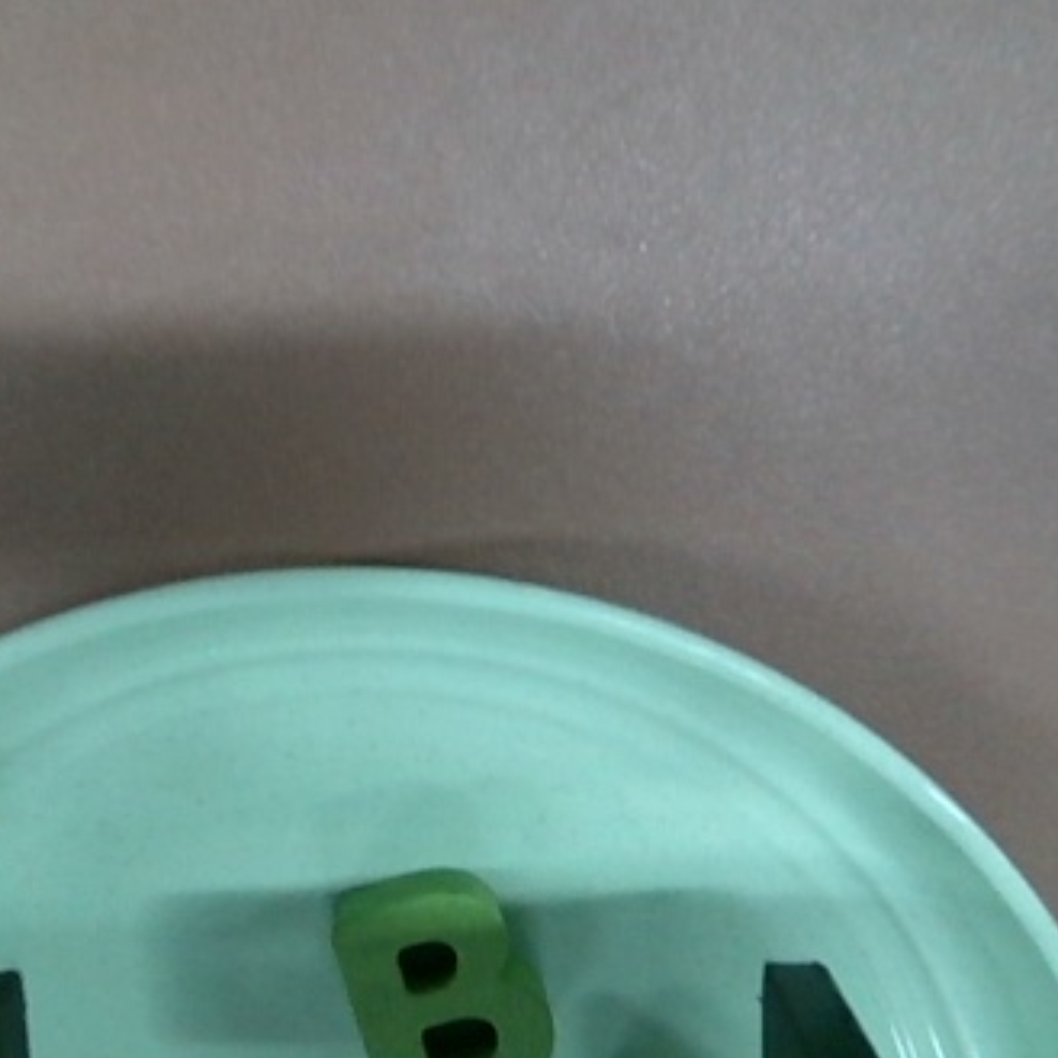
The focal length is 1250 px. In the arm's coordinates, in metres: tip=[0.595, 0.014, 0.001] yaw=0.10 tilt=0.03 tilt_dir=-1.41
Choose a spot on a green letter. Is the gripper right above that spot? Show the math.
Green letter: at (451, 1011)
Going straight down, the gripper lands at: (394, 988)
Error right in the picture ≈ 0.007 m
Error up in the picture ≈ -0.001 m
Picture right, in the arm's axes = (cos(yaw), sin(yaw)) = (cos(0.10), sin(0.10)) = (0.995, 0.100)
Picture up, in the arm's axes = (-sin(yaw), cos(yaw)) = (-0.100, 0.995)
Move = error right × picture right + error up × picture up = 0.007 × (0.995, 0.100) + (-0.001) × (-0.100, 0.995) = (0.007, 0.000) m
Goal = tip + move = (0.595, 0.014) + (0.007, 0.000) = (0.602, 0.014) m
Length of the move = √(0.007² + 0.000²) = 0.007 m
Lined up (within 0.02 m)? 0.007 < 0.02, so yes
